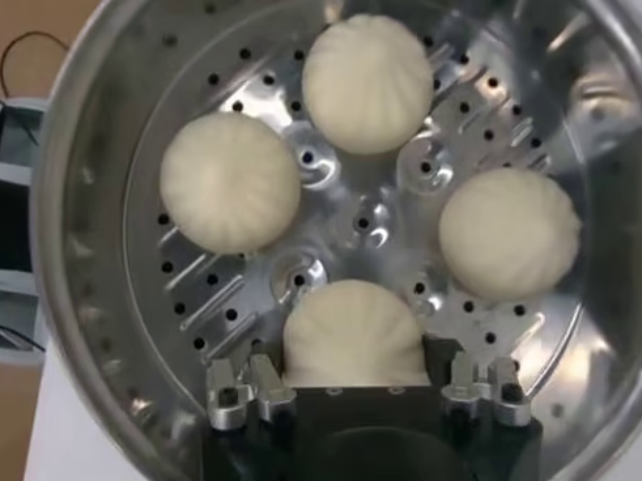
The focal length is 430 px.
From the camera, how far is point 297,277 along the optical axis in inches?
10.06

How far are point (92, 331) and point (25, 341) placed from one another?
0.878 m

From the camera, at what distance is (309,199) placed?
0.851ft

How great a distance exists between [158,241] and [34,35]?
4.180 ft

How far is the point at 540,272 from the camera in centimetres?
21.3

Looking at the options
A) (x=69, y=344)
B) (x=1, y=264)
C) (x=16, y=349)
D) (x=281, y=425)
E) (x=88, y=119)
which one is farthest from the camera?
(x=16, y=349)

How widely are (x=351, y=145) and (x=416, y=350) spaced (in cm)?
11.6

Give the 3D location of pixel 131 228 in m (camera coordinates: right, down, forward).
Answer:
(-0.109, -0.007, 0.252)

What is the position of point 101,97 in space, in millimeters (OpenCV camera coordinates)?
(-106, -69, 212)

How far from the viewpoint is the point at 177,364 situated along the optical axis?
244 millimetres

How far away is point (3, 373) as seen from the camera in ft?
3.634

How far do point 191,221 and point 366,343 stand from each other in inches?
4.22

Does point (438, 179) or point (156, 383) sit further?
point (438, 179)

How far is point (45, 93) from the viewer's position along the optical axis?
3.841 ft

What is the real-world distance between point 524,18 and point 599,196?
0.352 feet

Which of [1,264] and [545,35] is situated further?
[1,264]

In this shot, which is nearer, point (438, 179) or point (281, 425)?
point (281, 425)

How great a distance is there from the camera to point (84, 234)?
21.2cm

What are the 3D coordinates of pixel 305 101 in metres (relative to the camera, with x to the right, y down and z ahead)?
(-0.008, -0.077, 0.240)

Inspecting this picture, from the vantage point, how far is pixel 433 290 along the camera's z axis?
10.00 inches

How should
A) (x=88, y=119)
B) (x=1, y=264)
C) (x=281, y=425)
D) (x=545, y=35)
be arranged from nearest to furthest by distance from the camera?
1. (x=281, y=425)
2. (x=88, y=119)
3. (x=545, y=35)
4. (x=1, y=264)

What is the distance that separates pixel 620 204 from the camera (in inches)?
8.69
